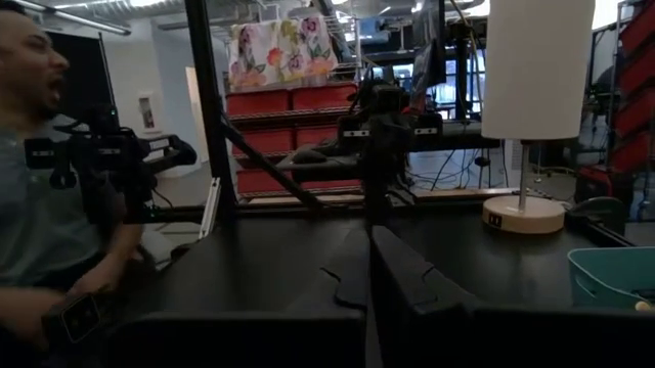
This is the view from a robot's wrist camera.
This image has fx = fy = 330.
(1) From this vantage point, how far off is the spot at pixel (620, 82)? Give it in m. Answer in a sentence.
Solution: It's about 2.57 metres away.
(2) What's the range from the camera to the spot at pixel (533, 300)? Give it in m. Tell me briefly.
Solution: 0.41 metres from the camera.
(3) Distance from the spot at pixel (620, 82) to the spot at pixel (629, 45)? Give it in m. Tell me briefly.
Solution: Roughly 0.26 metres.
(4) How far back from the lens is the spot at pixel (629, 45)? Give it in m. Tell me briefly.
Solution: Around 2.48 metres.
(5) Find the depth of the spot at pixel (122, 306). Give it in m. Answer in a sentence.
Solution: I'd estimate 0.45 metres.
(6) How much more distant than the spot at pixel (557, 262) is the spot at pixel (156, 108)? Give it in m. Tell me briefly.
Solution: Roughly 3.15 metres.
